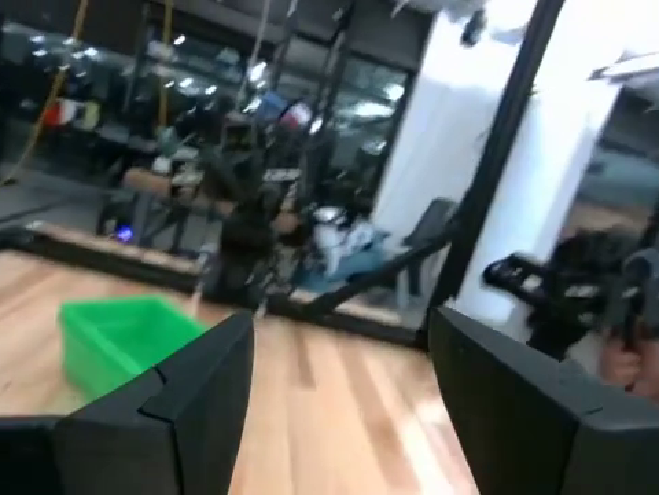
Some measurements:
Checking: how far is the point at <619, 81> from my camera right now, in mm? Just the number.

3740

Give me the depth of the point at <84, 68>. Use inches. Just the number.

145.7

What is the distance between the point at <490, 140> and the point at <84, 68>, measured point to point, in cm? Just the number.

401.1

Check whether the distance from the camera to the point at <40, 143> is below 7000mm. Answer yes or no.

Yes.

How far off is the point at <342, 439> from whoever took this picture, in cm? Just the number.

48.7

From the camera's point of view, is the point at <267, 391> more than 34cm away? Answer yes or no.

Yes.

